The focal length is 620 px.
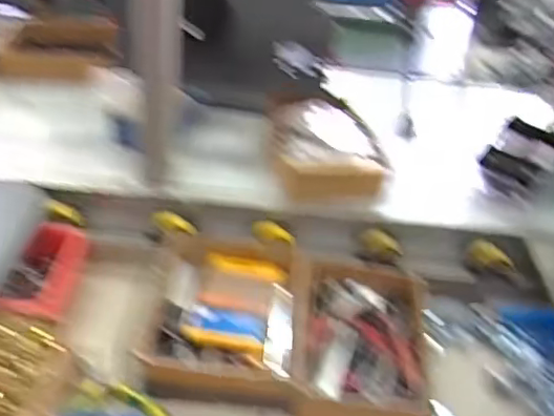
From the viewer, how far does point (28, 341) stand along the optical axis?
61.6 cm

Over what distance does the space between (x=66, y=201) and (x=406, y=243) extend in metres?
0.452

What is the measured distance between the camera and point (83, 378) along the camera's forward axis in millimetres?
626

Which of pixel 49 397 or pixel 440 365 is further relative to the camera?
pixel 440 365

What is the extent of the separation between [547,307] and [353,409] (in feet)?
0.919

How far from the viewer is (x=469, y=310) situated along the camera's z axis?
0.777 m

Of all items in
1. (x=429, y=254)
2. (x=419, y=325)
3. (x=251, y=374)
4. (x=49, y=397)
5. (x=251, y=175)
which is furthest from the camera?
(x=251, y=175)

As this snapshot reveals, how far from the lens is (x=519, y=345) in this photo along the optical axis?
2.358 feet

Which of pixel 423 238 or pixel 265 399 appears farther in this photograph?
pixel 423 238

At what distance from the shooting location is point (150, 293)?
28.65 inches

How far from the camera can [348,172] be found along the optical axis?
31.84 inches

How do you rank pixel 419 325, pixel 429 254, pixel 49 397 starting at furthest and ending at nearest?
pixel 429 254 > pixel 419 325 > pixel 49 397

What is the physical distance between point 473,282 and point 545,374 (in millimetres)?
143

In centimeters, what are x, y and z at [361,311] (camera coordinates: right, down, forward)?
(9.8, 12.0, 72.2)

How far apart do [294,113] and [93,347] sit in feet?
1.431

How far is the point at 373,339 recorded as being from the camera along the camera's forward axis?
0.697 metres

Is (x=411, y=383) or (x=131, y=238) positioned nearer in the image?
(x=411, y=383)

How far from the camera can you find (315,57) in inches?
41.04

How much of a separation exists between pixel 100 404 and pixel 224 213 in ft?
0.980

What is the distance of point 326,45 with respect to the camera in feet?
3.389

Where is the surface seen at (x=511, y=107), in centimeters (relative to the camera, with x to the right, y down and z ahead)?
(47.0, -20.1, 124.0)

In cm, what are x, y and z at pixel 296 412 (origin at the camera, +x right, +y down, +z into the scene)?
(2.0, 20.5, 62.7)

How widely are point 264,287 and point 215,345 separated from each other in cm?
10.8
